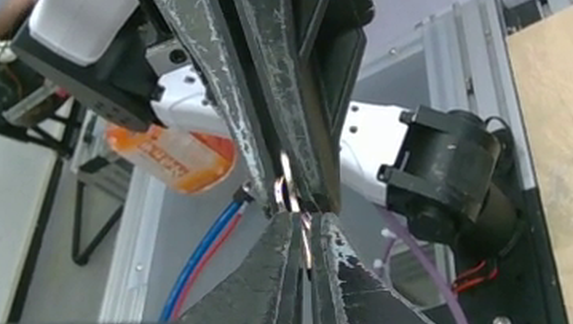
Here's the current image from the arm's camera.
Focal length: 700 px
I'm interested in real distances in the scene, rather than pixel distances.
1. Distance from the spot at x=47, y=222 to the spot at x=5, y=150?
It's about 35.3 cm.
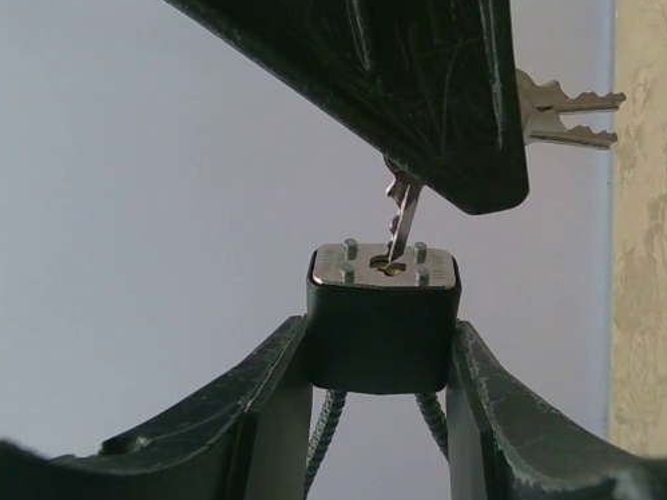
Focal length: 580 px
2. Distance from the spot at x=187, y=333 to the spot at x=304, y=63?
It's about 66.2 cm.
